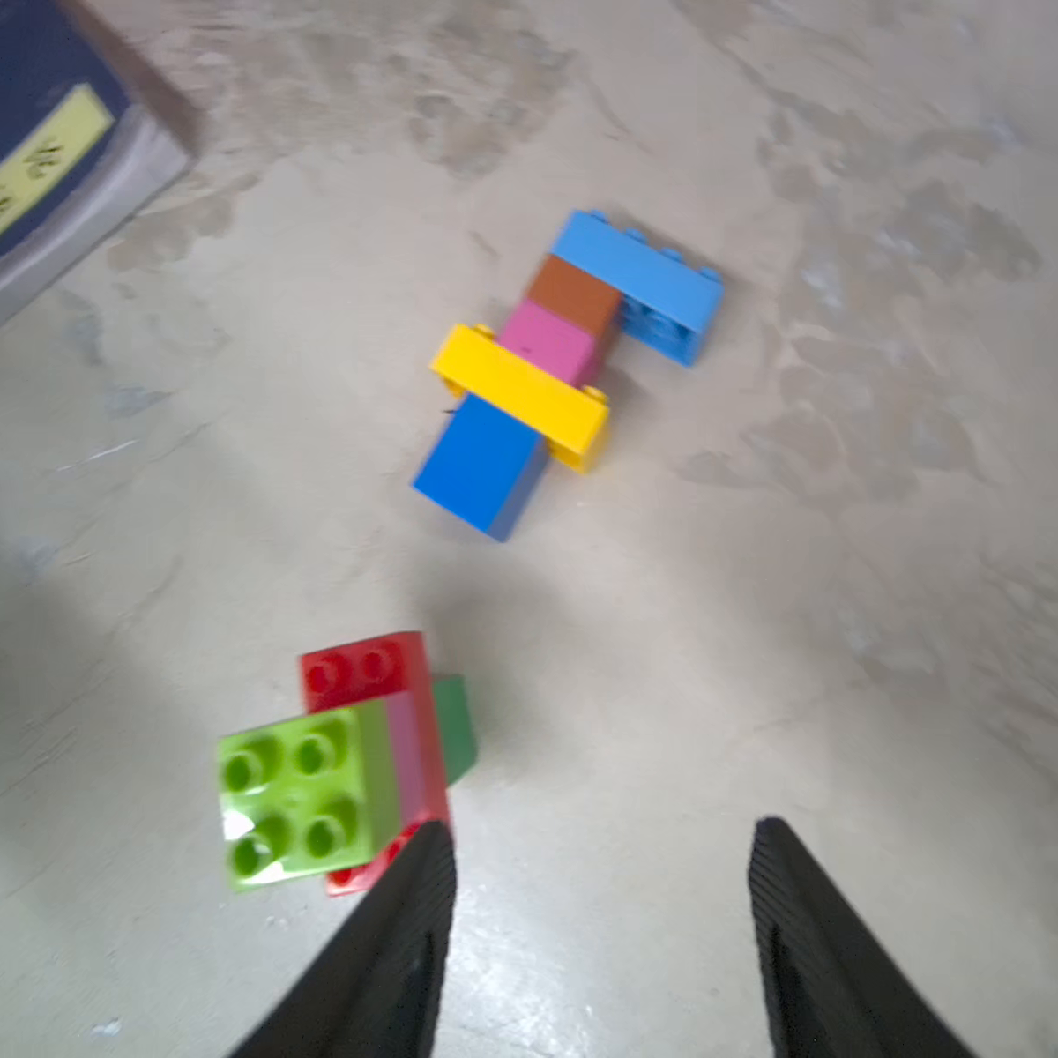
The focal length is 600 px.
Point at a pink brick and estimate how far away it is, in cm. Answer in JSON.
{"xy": [538, 336], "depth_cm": 21.9}
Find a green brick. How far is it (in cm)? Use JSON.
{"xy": [309, 791], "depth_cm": 13.4}
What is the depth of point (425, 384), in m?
0.253
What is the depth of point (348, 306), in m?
0.260
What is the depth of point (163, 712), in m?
0.234
